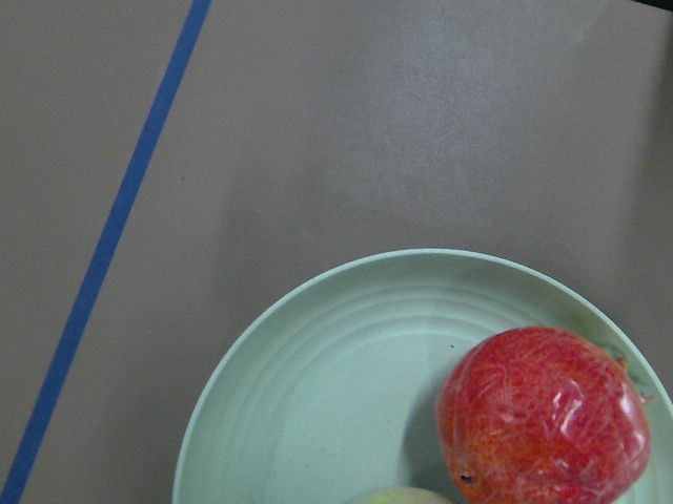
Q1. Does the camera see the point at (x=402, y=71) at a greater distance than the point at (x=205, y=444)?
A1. yes

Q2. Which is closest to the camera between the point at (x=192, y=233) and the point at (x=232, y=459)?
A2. the point at (x=232, y=459)

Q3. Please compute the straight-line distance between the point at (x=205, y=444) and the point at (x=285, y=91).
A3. 17.9 cm

